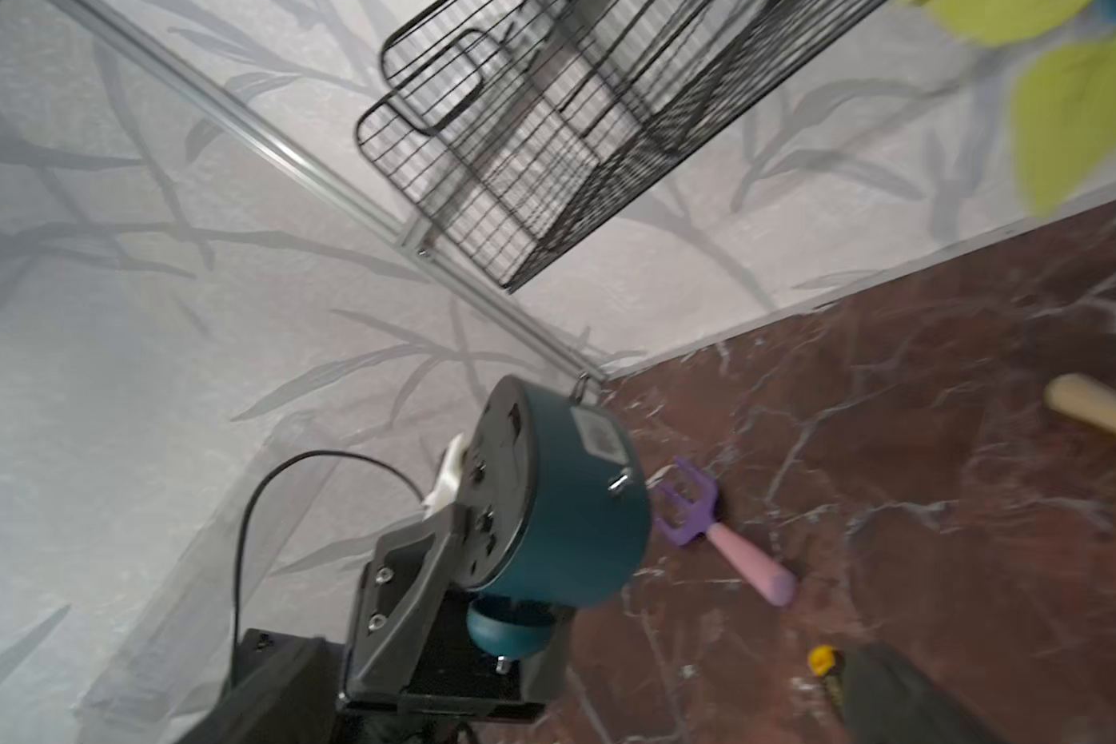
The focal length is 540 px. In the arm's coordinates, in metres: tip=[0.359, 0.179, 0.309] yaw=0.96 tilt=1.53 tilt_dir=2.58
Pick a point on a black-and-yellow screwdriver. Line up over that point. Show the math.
Black-and-yellow screwdriver: pixel (822, 660)
Spot straight below the gripper: below the picture
Error right in the picture ≈ -0.097 m
Error up in the picture ≈ 0.159 m
Picture right, in the arm's axes = (cos(yaw), sin(yaw)) = (cos(0.96), sin(0.96)) = (0.574, 0.819)
Picture up, in the arm's axes = (-sin(yaw), cos(yaw)) = (-0.819, 0.574)
Move = error right * picture right + error up * picture up = -0.097 * (0.574, 0.819) + 0.159 * (-0.819, 0.574) = (-0.186, 0.012) m
New position = tip + move = (0.359, 0.179) + (-0.186, 0.012) = (0.173, 0.191) m
Length of the move = sqrt((-0.186)^2 + 0.012^2) = 0.186 m
Lined up before moving (within 0.02 m)? 0.186 >= 0.02, so no
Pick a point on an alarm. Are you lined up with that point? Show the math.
Alarm: pixel (563, 511)
Spot straight below the gripper: below the picture
Error right in the picture ≈ -0.042 m
Error up in the picture ≈ 0.081 m
Picture right, in the arm's axes = (cos(yaw), sin(yaw)) = (cos(0.96), sin(0.96)) = (0.574, 0.819)
Picture up, in the arm's axes = (-sin(yaw), cos(yaw)) = (-0.819, 0.574)
Move = error right * picture right + error up * picture up = -0.042 * (0.574, 0.819) + 0.081 * (-0.819, 0.574) = (-0.090, 0.012) m
New position = tip + move = (0.359, 0.179) + (-0.090, 0.012) = (0.269, 0.191) m
Length of the move = sqrt((-0.090)^2 + 0.012^2) = 0.091 m
Lined up (within 0.02 m)? 0.091 >= 0.02, so no
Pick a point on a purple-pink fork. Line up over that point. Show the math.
Purple-pink fork: pixel (731, 545)
Spot straight below the gripper: below the picture
Error right in the picture ≈ -0.140 m
Error up in the picture ≈ 0.278 m
Picture right, in the arm's axes = (cos(yaw), sin(yaw)) = (cos(0.96), sin(0.96)) = (0.574, 0.819)
Picture up, in the arm's axes = (-sin(yaw), cos(yaw)) = (-0.819, 0.574)
Move = error right * picture right + error up * picture up = -0.140 * (0.574, 0.819) + 0.278 * (-0.819, 0.574) = (-0.308, 0.045) m
New position = tip + move = (0.359, 0.179) + (-0.308, 0.045) = (0.051, 0.224) m
Length of the move = sqrt((-0.308)^2 + 0.045^2) = 0.311 m
Lined up before moving (within 0.02 m)? 0.311 >= 0.02, so no
